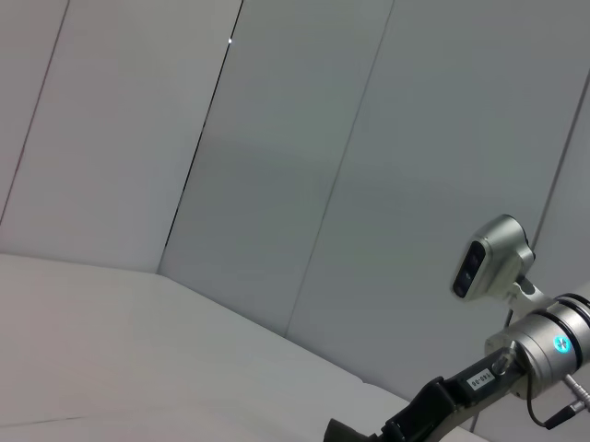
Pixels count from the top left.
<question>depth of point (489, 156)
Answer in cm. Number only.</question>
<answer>90.9</answer>
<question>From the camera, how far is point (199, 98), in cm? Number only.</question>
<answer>123.9</answer>
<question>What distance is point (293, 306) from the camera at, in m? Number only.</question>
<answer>1.074</answer>
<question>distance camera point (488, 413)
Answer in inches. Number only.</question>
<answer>33.4</answer>
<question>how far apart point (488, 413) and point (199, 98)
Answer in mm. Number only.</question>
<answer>846</answer>
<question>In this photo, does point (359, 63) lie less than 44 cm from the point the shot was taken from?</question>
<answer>No</answer>
